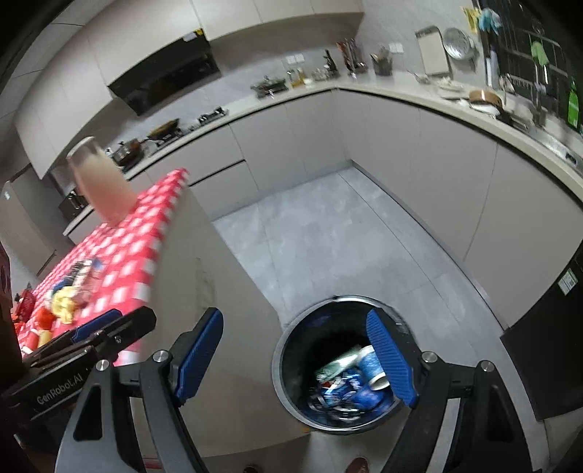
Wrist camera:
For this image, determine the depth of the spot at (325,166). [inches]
I'd say 74.1 inches.
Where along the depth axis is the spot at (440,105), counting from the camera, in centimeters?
Roughly 61.3 centimeters.
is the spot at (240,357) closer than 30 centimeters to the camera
No
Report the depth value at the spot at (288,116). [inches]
The spot at (288,116) sits about 58.8 inches away.
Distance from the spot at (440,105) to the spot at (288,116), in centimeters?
Approximately 117.1 centimeters.
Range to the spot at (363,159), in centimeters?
The depth is 162.3 centimeters.
